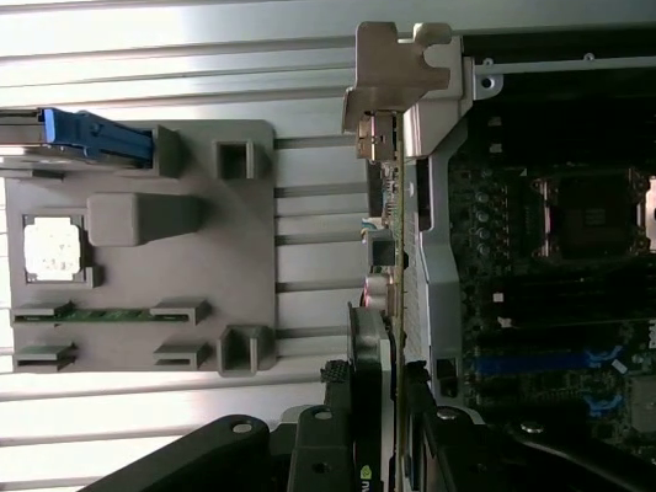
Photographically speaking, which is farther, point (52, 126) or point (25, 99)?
point (25, 99)

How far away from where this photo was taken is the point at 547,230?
0.378 meters

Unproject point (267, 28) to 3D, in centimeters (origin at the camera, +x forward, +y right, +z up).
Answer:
(38.8, -4.9, 17.6)

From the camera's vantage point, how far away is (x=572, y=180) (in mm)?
375

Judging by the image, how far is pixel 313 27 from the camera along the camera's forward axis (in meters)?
0.387

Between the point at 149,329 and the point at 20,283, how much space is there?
0.110 meters

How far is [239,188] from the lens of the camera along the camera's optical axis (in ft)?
1.307

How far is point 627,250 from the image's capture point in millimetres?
379

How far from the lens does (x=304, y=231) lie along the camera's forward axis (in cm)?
40.5

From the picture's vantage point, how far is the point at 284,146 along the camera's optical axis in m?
0.398

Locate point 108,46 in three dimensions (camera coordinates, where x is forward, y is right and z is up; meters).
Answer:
(0.394, -0.178, 0.163)

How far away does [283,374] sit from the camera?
0.417m

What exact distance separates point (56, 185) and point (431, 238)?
12.40 inches

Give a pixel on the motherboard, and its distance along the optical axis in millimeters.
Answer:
[571,303], 381 millimeters

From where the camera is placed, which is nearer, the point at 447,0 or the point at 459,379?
the point at 459,379

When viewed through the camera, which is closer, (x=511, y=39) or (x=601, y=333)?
(x=511, y=39)

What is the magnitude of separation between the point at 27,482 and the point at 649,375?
0.541 meters

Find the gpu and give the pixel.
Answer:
[383,290]

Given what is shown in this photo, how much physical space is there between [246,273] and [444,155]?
21.5 centimetres
